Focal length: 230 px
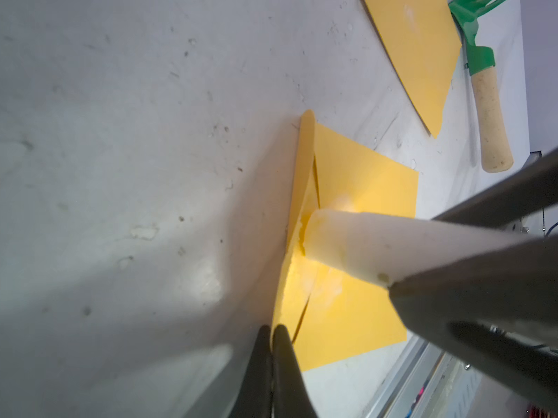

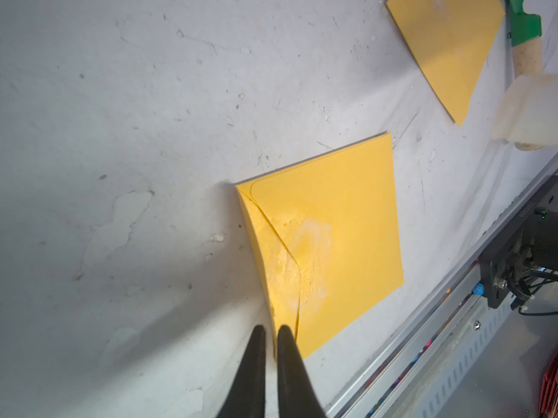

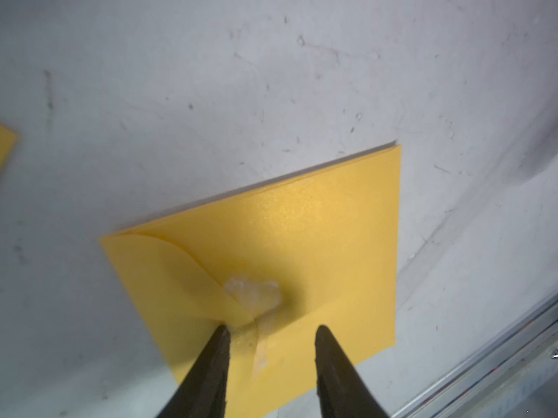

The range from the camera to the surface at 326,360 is 8 cm.
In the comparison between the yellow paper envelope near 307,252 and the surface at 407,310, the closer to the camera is the yellow paper envelope near 307,252.
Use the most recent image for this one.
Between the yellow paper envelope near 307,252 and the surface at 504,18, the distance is 12 cm.
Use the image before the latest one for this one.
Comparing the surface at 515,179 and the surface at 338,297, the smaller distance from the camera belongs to the surface at 338,297.
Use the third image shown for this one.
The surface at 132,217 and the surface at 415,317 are 15 cm apart.
